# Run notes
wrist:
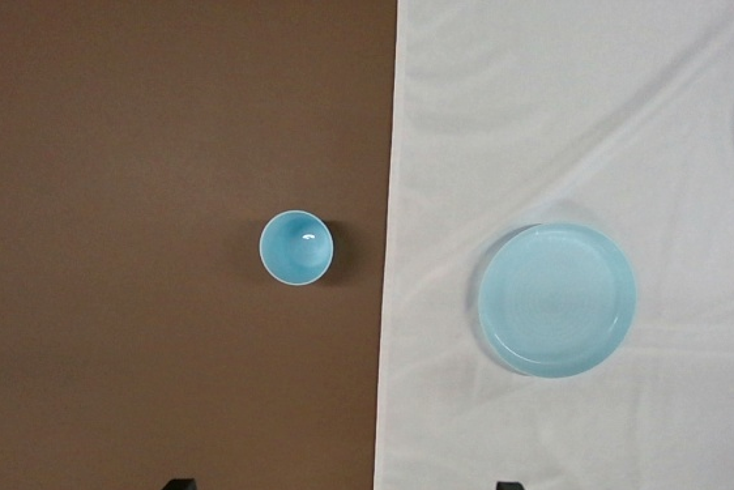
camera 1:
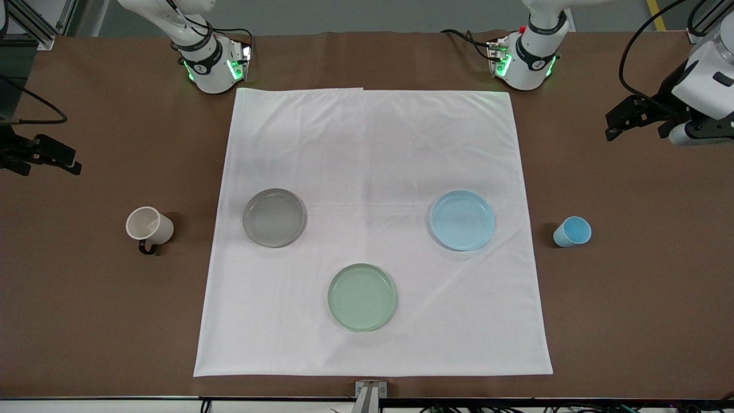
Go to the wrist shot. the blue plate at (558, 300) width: 0.19 m.
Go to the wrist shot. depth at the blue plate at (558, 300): 0.60 m.
